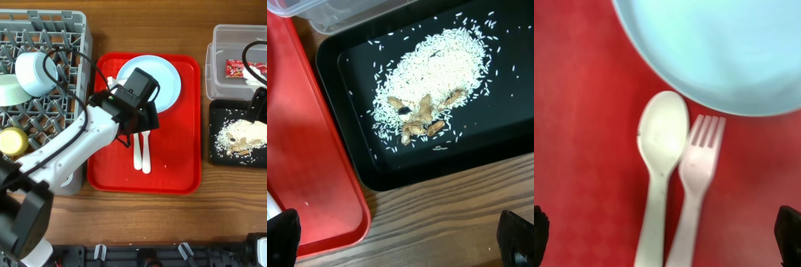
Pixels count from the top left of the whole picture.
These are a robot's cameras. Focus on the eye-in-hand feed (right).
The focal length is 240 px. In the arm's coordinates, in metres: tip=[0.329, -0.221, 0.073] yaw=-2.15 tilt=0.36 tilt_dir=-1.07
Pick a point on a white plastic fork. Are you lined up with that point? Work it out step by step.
White plastic fork: pixel (702, 148)
Where the gripper would land: (641, 167)
Error right in the picture ≈ 0.042 m
Error up in the picture ≈ 0.013 m
Picture right, in the arm's axes = (cos(yaw), sin(yaw)) = (cos(-2.15), sin(-2.15)) = (-0.547, -0.837)
Picture up, in the arm's axes = (-sin(yaw), cos(yaw)) = (0.837, -0.547)
Move = error right × picture right + error up × picture up = 0.042 × (-0.547, -0.837) + 0.013 × (0.837, -0.547) = (-0.012, -0.042) m
Target = tip + move = (0.329, -0.221) + (-0.012, -0.042) = (0.317, -0.263) m
Distance to move = √((-0.012)² + (-0.042)²) = 0.044 m
Lined up (within 0.02 m)? 0.044 ≥ 0.02, so no
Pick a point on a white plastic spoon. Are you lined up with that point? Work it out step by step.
White plastic spoon: pixel (662, 137)
Where the gripper would land: (641, 167)
Error right in the picture ≈ 0.013 m
Error up in the picture ≈ 0.022 m
Picture right, in the arm's axes = (cos(yaw), sin(yaw)) = (cos(-2.15), sin(-2.15)) = (-0.547, -0.837)
Picture up, in the arm's axes = (-sin(yaw), cos(yaw)) = (0.837, -0.547)
Move = error right × picture right + error up × picture up = 0.013 × (-0.547, -0.837) + 0.022 × (0.837, -0.547) = (0.011, -0.023) m
Target = tip + move = (0.329, -0.221) + (0.011, -0.023) = (0.340, -0.244) m
Distance to move = √(0.011² + (-0.023)²) = 0.025 m
Lined up (within 0.02 m)? 0.025 ≥ 0.02, so no
